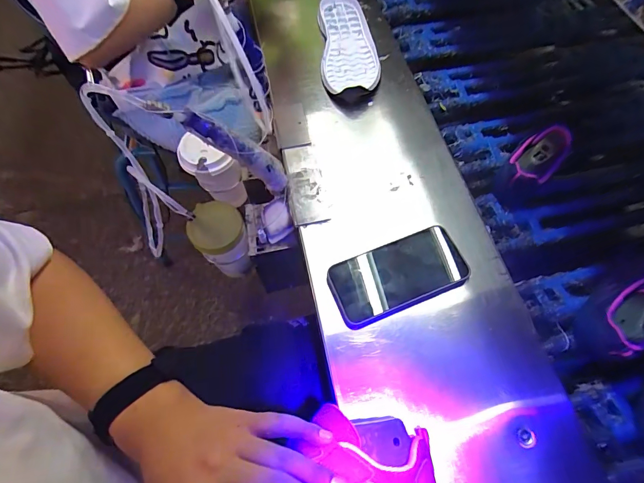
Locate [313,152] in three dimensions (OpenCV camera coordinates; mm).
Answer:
(-11, -134, 560)

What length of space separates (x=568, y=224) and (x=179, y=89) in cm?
72.1

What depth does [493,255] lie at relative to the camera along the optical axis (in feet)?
1.54

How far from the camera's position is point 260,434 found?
0.30 metres

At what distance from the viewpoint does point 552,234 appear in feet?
1.74

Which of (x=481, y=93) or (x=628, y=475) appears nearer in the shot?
(x=628, y=475)

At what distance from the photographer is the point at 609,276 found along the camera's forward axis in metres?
0.47

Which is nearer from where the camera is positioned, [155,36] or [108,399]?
[108,399]

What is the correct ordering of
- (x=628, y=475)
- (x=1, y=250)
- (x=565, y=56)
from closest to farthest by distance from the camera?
1. (x=1, y=250)
2. (x=628, y=475)
3. (x=565, y=56)

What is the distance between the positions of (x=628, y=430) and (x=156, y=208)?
67.0 centimetres

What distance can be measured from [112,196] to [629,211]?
168.0 centimetres

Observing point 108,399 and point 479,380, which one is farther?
point 479,380

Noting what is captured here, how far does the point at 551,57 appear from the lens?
0.71m

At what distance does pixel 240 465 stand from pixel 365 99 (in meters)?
0.53

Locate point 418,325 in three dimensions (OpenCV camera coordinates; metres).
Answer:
(0.172, 0.148, 0.654)

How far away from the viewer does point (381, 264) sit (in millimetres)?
457

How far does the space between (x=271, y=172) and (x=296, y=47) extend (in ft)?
1.96

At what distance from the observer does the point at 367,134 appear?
56.8 cm

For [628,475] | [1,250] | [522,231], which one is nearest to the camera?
[1,250]

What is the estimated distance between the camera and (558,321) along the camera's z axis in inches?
18.07

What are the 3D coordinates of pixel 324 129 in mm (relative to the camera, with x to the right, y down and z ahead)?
(5, -176, 584)

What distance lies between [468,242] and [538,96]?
14.90 inches

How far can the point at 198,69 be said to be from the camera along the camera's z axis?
0.73m
